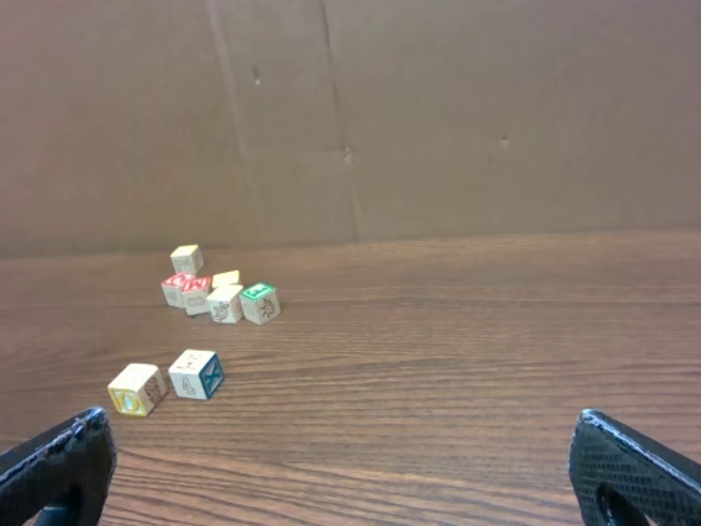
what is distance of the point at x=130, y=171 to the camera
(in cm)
69.7cm.

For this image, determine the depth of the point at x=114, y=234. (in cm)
76.1cm.

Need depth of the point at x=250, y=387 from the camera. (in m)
0.406m.

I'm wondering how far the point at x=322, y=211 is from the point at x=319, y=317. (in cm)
20.3cm.

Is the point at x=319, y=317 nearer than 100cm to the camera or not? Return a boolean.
True

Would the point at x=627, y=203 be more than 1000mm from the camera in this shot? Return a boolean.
False

